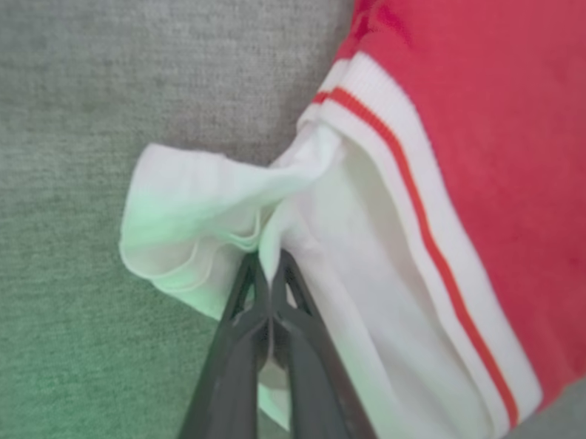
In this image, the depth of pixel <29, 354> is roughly 0.082 metres.
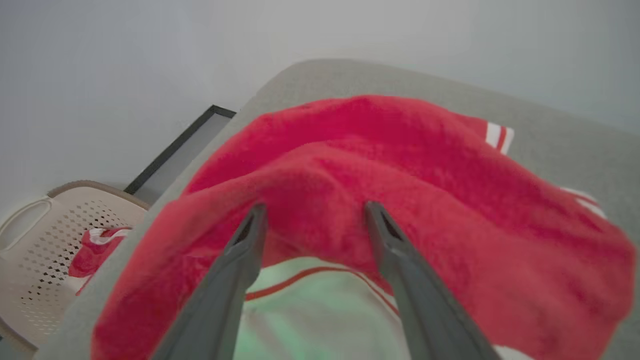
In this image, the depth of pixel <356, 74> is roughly 0.321 metres.
